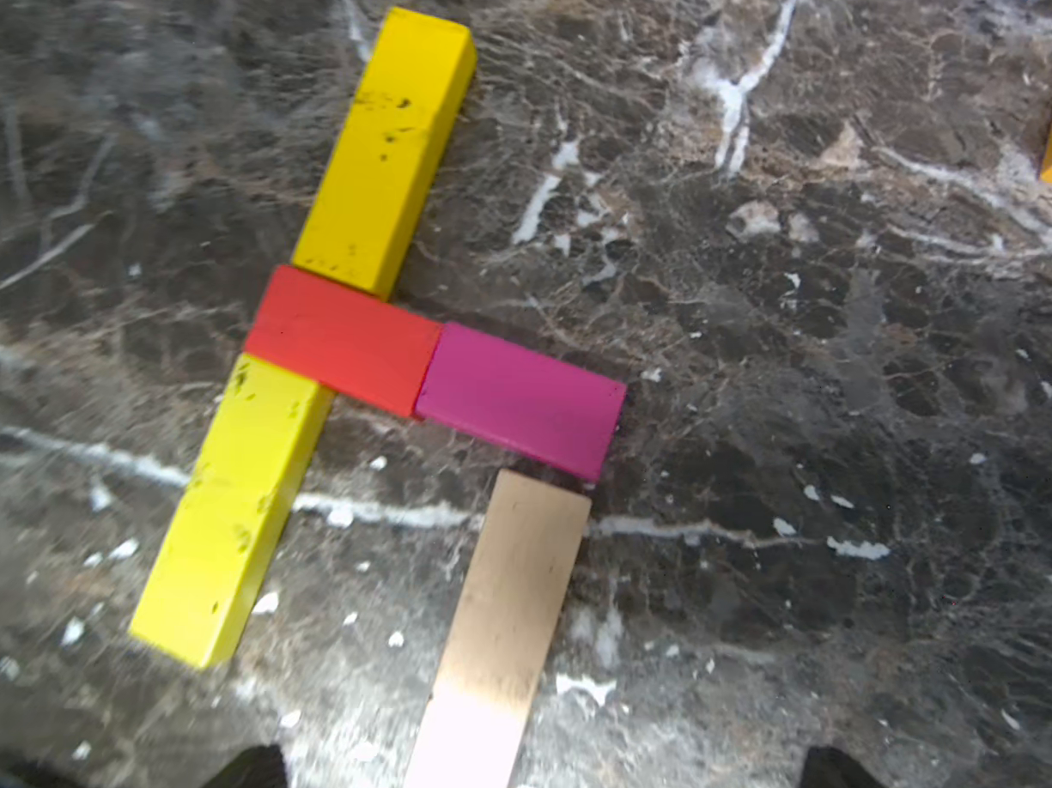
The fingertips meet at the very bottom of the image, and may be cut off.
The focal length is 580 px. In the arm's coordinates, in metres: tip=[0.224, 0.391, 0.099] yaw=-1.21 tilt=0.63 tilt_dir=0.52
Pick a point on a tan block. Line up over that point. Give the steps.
Tan block: pixel (510, 616)
Going straight down, the gripper lands at: (573, 662)
Gap right in the image ≈ -0.018 m
Gap up in the image ≈ 0.014 m
Image right, in the arm's axes = (cos(yaw), sin(yaw)) = (cos(-1.21), sin(-1.21)) = (0.353, -0.936)
Image up, in the arm's axes = (-sin(yaw), cos(yaw)) = (0.936, 0.353)
Move = gap right · image right + gap up · image up = -0.018 · (0.353, -0.936) + 0.014 · (0.936, 0.353) = (0.007, 0.022) m
New position = tip + move = (0.224, 0.391) + (0.007, 0.022) = (0.231, 0.413) m
Length of the move = √(0.007² + 0.022²) = 0.023 m
Already lined up (within 0.02 m)? 0.023 ≥ 0.02, so no
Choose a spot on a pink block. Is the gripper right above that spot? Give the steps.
Pink block: pixel (518, 401)
Going straight down, the gripper lands at: (573, 662)
Gap right in the image ≈ -0.016 m
Gap up in the image ≈ 0.074 m
Image right, in the arm's axes = (cos(yaw), sin(yaw)) = (cos(-1.21), sin(-1.21)) = (0.353, -0.936)
Image up, in the arm's axes = (-sin(yaw), cos(yaw)) = (0.936, 0.353)
Move = gap right · image right + gap up · image up = -0.016 · (0.353, -0.936) + 0.074 · (0.936, 0.353) = (0.064, 0.041) m
New position = tip + move = (0.224, 0.391) + (0.064, 0.041) = (0.288, 0.432) m
Length of the move = √(0.064² + 0.041²) = 0.076 m
Lined up (within 0.02 m)? 0.076 ≥ 0.02, so no
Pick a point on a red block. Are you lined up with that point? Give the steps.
Red block: pixel (341, 340)
Going straight down, the gripper lands at: (573, 662)
Gap right in the image ≈ -0.072 m
Gap up in the image ≈ 0.092 m
Image right, in the arm's axes = (cos(yaw), sin(yaw)) = (cos(-1.21), sin(-1.21)) = (0.353, -0.936)
Image up, in the arm's axes = (-sin(yaw), cos(yaw)) = (0.936, 0.353)
Move = gap right · image right + gap up · image up = -0.072 · (0.353, -0.936) + 0.092 · (0.936, 0.353) = (0.061, 0.100) m
New position = tip + move = (0.224, 0.391) + (0.061, 0.100) = (0.285, 0.491) m
Length of the move = √(0.061² + 0.100²) = 0.117 m
Lined up (within 0.02 m)? 0.117 ≥ 0.02, so no
